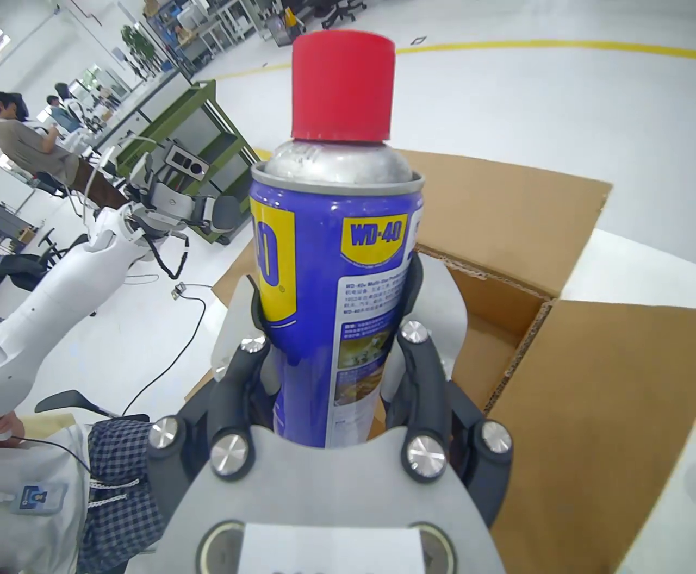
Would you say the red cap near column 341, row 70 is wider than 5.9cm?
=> No
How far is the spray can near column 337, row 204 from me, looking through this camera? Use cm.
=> 7.0cm
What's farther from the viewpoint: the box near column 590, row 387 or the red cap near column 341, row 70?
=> The box
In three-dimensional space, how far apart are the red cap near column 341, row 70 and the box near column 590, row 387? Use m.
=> 0.233m
